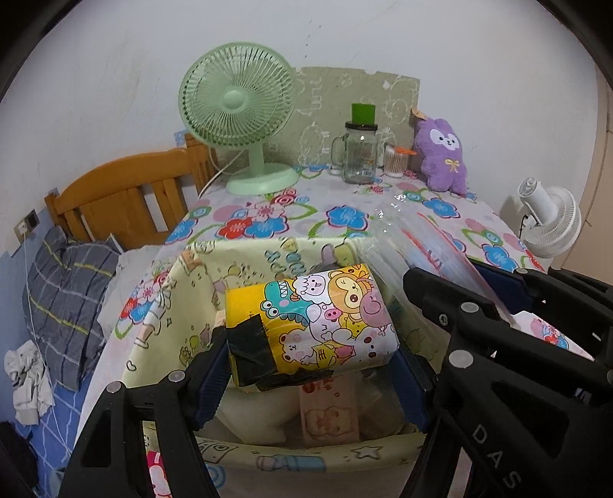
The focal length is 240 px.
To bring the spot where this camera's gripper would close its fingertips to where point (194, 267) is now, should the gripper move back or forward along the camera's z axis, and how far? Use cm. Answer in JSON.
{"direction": "forward", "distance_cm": 5.1}

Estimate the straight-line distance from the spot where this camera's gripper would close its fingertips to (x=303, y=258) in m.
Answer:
0.070

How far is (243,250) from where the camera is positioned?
18.3cm

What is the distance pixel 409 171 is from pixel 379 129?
14.8 cm

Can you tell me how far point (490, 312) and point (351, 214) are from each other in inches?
14.02

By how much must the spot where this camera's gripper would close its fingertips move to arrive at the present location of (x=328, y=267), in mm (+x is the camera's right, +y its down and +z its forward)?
(16, -35, 61)

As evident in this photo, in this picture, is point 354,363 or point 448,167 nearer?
point 354,363

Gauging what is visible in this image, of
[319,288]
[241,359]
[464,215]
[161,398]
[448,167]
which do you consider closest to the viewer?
[161,398]

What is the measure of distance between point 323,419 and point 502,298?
0.442ft

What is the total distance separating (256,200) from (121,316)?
0.334m

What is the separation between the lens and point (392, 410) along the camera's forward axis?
5.86 inches

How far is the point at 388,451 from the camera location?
0.073 meters

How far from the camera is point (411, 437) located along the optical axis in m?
0.082

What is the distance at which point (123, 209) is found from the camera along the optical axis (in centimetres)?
63.3

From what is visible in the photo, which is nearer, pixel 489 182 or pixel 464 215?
pixel 464 215

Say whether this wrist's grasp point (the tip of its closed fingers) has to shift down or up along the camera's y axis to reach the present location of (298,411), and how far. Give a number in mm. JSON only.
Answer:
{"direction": "down", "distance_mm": 69}

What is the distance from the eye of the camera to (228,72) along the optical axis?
274 millimetres

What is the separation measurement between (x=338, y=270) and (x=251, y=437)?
13.1 centimetres

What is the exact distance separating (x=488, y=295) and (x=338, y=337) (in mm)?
75

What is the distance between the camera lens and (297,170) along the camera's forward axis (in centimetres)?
58.7

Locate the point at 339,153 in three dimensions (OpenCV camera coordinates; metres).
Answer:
(0.081, -0.306, 0.574)

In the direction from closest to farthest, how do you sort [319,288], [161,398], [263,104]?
1. [161,398]
2. [319,288]
3. [263,104]

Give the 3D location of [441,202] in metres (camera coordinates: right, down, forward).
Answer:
(0.295, -0.145, 0.451)

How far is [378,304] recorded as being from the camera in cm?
10.6

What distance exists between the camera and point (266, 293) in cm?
11.2

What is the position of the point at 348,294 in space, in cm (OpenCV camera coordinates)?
(1.8, 1.2, 11.0)

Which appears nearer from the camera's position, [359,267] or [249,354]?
[249,354]
